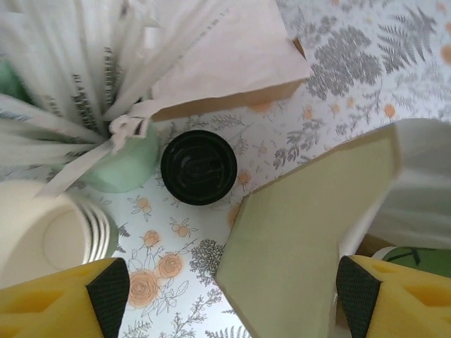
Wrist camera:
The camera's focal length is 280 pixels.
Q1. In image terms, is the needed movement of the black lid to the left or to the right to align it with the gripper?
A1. Right

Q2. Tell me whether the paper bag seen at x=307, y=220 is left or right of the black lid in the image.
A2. Right

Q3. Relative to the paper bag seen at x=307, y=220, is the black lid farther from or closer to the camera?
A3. Farther

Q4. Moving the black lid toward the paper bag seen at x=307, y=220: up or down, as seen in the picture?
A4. Down

